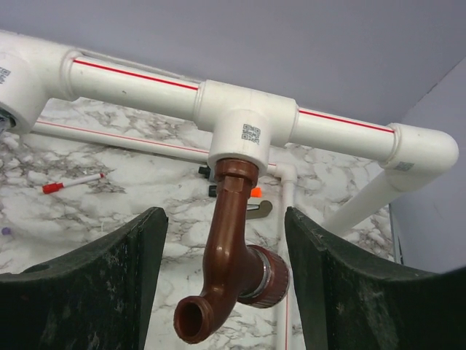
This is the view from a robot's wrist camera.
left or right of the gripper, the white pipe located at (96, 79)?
Left

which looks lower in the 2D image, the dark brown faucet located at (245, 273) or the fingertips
The dark brown faucet located at (245, 273)

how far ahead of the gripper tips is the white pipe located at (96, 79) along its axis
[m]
0.076 metres

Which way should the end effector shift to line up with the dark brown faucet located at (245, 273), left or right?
Right

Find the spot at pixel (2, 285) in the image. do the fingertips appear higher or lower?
Higher

